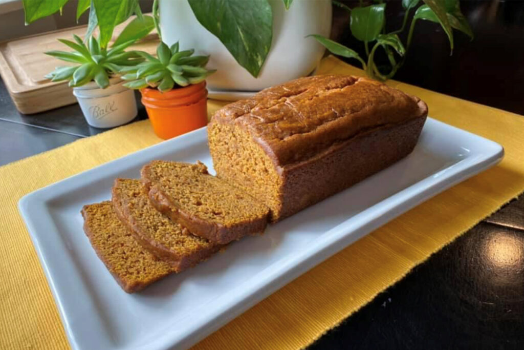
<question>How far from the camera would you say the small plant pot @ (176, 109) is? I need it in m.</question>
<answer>0.569 metres.</answer>
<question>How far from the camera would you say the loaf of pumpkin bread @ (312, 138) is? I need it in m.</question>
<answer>0.463 metres.</answer>
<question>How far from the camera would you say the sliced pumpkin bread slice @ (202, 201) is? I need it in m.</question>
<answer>0.469 metres.</answer>
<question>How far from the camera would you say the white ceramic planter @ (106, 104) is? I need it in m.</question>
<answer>0.603 metres.</answer>
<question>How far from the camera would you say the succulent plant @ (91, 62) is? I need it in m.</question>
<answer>0.575 metres.</answer>
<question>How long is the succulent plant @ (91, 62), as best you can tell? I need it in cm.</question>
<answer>9.2 centimetres.</answer>
